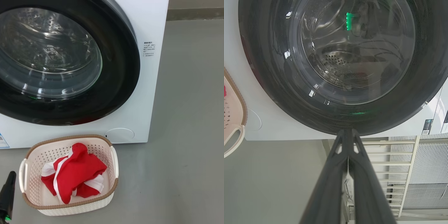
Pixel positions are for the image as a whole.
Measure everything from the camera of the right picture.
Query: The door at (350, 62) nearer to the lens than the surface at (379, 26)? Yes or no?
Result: no
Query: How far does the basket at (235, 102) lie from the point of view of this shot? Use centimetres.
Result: 44.9 centimetres
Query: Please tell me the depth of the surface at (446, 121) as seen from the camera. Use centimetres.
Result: 45.6 centimetres
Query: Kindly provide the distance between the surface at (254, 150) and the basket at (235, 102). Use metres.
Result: 0.324 metres
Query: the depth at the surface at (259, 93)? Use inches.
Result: 18.5 inches
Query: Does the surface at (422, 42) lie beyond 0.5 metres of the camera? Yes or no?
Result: no
